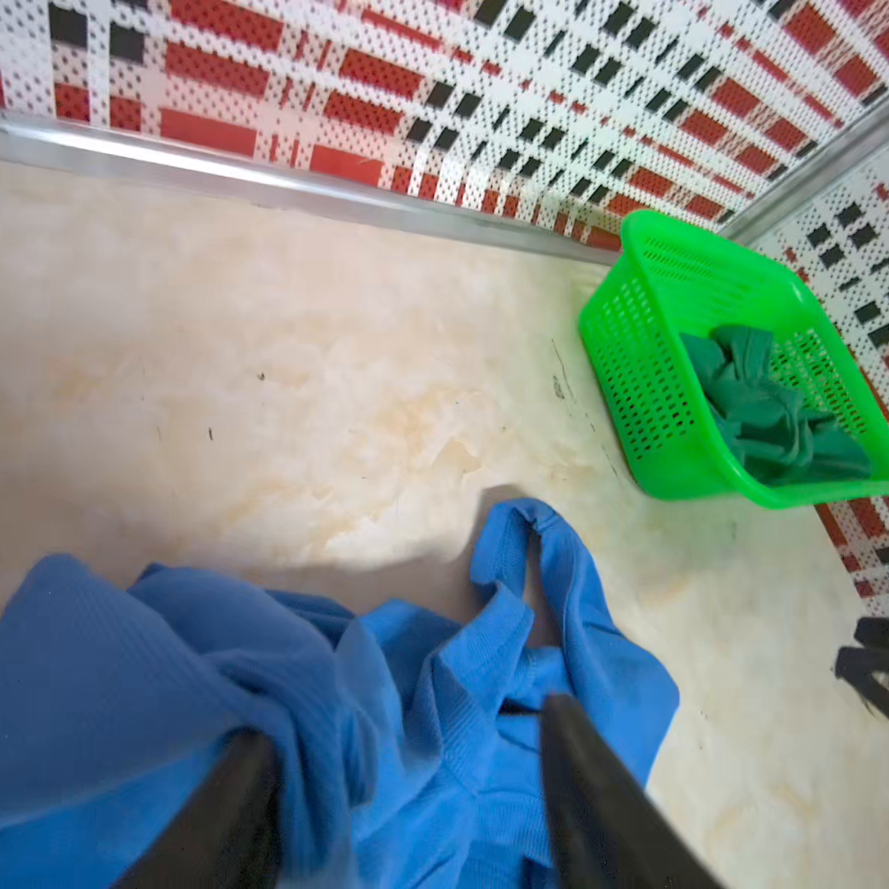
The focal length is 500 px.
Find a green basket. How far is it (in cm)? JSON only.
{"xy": [684, 282], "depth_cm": 53.5}
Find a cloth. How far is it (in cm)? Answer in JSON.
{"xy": [787, 439], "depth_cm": 42.7}
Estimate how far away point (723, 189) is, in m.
0.62
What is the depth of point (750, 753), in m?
0.39
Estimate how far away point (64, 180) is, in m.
0.29
